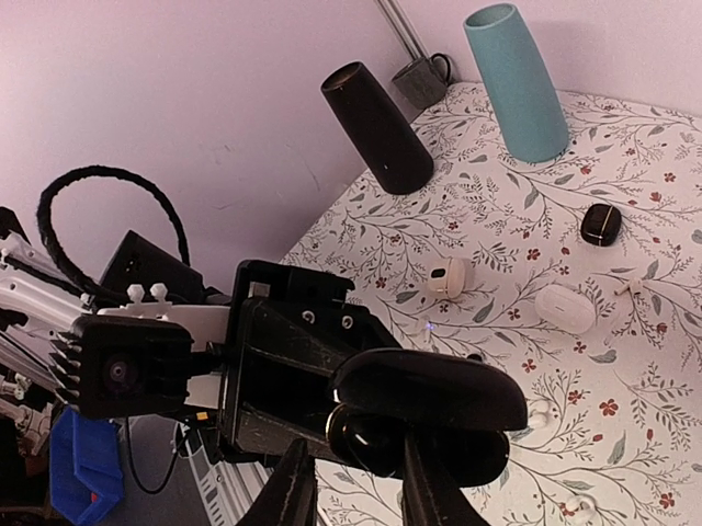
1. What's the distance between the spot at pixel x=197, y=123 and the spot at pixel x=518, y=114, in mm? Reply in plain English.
It comes to 507 mm.
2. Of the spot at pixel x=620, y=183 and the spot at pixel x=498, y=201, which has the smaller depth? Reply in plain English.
the spot at pixel x=620, y=183
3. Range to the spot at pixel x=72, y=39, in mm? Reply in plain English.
That's 407 mm.
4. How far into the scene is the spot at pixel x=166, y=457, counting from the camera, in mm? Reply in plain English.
Estimated at 538 mm.
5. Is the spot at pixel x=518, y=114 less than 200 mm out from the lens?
No
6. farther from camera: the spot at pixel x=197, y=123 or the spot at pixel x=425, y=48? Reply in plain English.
The spot at pixel x=425, y=48 is the farther one.
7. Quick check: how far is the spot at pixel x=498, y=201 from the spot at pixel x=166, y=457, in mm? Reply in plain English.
I'd say 678 mm.
